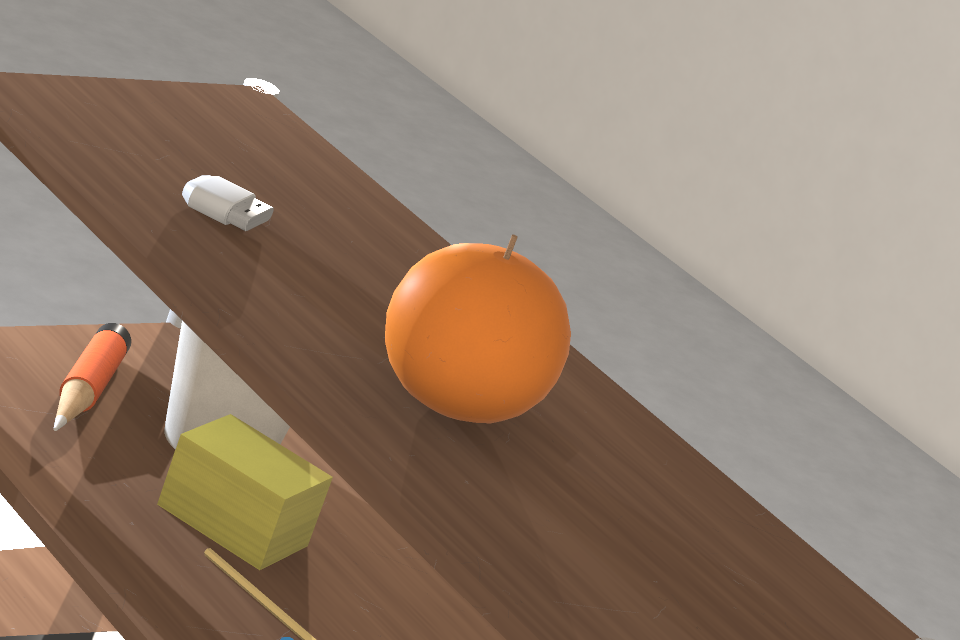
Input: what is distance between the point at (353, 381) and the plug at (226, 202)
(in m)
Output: Approximately 0.14 meters
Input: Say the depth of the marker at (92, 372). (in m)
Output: Approximately 1.23 meters
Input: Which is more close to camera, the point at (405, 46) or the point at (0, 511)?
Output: The point at (0, 511)
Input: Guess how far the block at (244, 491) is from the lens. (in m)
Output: Approximately 1.15 meters
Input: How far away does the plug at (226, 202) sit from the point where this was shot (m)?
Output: Approximately 1.12 meters
